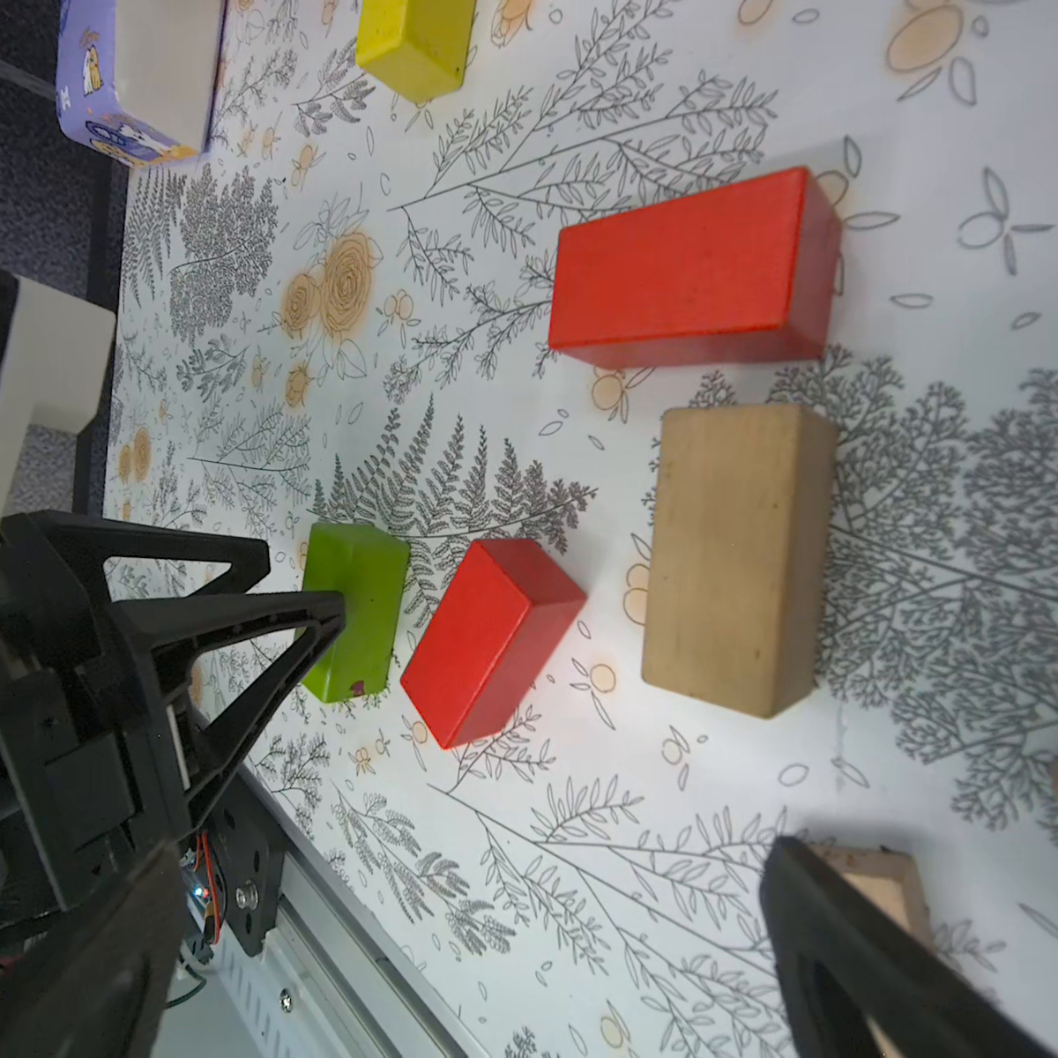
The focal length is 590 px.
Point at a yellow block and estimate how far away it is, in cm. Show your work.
Location: (413, 34)
Opposite edges: (356, 52), (467, 52)
Apparent size = 467 - 356 = 111 px
Physical size ≈ 4.1 cm
Depth = focal length × physical size / apparent size = 590 × 4.1 / 111 = 21.8 cm
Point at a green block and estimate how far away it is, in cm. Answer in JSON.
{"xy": [360, 560], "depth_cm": 22.1}
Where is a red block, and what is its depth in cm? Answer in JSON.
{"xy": [689, 280], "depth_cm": 13.0}
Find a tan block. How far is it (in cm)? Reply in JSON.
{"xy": [748, 460], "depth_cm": 12.1}
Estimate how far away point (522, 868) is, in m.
0.196
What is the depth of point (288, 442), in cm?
30.5
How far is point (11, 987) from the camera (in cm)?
6.5
